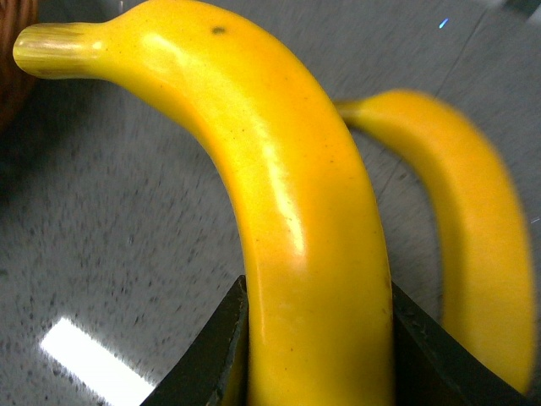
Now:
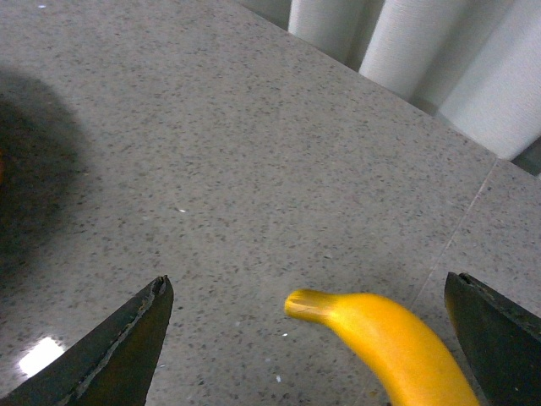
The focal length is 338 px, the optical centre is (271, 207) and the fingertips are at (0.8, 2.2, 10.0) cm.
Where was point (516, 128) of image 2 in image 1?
out of view
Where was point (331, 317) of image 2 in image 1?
[362, 114]
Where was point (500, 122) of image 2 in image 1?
out of view
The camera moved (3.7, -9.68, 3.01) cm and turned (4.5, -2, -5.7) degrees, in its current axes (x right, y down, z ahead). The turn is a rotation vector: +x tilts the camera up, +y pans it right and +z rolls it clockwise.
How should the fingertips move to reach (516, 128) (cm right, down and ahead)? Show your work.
In image 1: out of view, so can't triangulate
Depth by eye: about 25.4 cm
Right of the camera: about 18.7 cm
Down from the camera: about -6.0 cm
From the fingertips = (right, down, depth) - fingertips = (18.7, -6.0, 25.4) - (0.8, 2.2, 10.0) = (17.9, -8.2, 15.4) cm
Between the fingers? no
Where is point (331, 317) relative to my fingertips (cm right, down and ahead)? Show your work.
In image 1: (362, 114)
Lens distortion: small
Corrected for the turn = (362, 114) rotated by (-4.5, 2, 5.7) degrees = (381, 151)
Parallax in y = 151 - 317 = -166 px
Pixels from centre = 151 - 207 = -56 px
Depth = (focal length * move down - pixels from centre * move ahead) / parallax = (338 * (-9.68) - (-56) * 3.01) / (-166) = (-3271.84 - (-168.56)) / (-166) = -3103.28 / (-166) = 18.7 cm
Right of the camera = (x - centre x) * depth / focal length = (331 - 271) * 18.7 / 338 = 3.3 cm
Down from the camera = (y - centre y) * depth / focal length = (317 - 207) * 18.7 / 338 = 6.1 cm
From the fingertips = (right, down, depth) - fingertips = (3.3, 6.1, 18.7) - (0.8, 2.2, 10.0) = (2.5, 3.9, 8.7) cm
Between the fingers? no
